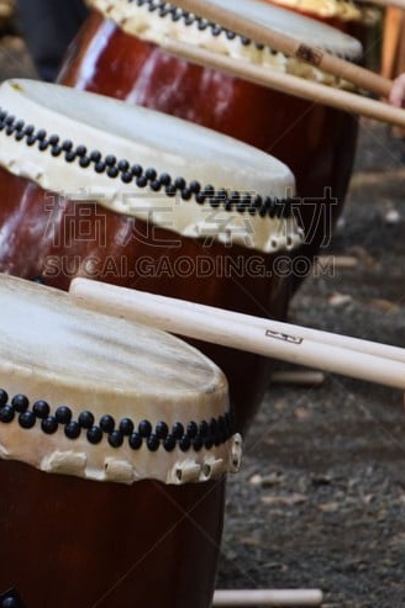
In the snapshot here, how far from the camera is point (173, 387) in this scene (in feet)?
10.4

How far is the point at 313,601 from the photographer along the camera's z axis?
4.89 meters

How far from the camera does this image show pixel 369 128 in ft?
42.6

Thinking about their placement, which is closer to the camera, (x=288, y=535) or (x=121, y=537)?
(x=121, y=537)

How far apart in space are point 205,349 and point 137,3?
1.32 meters

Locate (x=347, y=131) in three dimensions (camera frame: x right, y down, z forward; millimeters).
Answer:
(275, -328, 6179)

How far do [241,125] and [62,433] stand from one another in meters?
2.46

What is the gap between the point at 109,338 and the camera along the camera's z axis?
3.40 meters

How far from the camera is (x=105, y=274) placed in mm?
4273

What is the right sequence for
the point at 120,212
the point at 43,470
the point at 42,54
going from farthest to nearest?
the point at 42,54 > the point at 120,212 > the point at 43,470

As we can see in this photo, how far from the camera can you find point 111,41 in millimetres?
5600

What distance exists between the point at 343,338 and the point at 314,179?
2442 millimetres

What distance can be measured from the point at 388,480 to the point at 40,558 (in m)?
3.07

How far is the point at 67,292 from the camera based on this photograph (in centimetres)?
378

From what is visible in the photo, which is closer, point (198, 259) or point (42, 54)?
point (198, 259)

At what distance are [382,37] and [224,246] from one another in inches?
384

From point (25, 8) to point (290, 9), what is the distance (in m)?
2.74

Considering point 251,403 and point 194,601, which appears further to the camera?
point 251,403

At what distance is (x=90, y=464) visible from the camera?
2999mm

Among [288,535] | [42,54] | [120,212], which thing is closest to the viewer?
[120,212]

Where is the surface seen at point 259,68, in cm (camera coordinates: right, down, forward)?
(9, -37, 513)

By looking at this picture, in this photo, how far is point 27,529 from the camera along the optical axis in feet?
9.70

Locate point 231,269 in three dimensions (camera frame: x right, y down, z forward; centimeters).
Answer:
(4, -5, 438)
